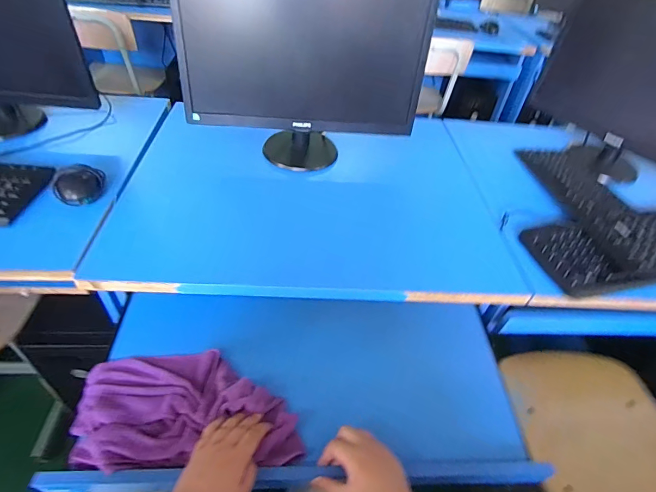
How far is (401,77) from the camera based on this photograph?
0.740 metres

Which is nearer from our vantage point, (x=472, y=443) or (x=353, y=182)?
(x=472, y=443)

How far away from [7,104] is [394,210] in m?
0.844

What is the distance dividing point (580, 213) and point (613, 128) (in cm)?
37.3

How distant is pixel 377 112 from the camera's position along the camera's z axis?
30.46 inches

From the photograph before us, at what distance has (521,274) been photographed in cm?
64.4

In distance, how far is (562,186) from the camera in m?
0.783

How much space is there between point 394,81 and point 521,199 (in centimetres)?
34.0

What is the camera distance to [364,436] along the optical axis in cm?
49.1

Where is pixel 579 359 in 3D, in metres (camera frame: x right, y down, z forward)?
(0.641, 0.290, 0.970)

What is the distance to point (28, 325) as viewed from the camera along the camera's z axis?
2.799 feet

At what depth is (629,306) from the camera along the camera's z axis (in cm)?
63.4

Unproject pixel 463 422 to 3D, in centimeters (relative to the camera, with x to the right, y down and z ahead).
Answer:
(21.2, 27.6, 59.6)

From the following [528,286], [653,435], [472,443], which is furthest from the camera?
[653,435]

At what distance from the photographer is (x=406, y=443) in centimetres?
58.0

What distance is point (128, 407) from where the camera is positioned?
1.721ft

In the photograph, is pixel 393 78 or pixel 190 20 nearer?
pixel 190 20

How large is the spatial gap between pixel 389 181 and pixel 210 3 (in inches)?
18.55

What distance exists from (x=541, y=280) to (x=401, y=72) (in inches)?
18.01

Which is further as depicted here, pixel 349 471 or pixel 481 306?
pixel 481 306

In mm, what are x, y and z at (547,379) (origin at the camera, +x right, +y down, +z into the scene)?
(520, 316, 901)

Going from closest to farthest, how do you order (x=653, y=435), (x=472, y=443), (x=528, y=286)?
1. (x=472, y=443)
2. (x=528, y=286)
3. (x=653, y=435)

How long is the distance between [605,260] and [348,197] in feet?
1.567
